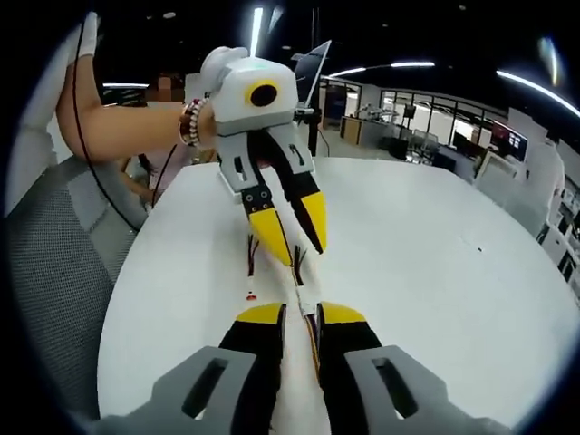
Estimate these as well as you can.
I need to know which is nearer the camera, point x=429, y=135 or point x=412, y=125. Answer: Point x=429, y=135
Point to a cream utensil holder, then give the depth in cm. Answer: Not visible
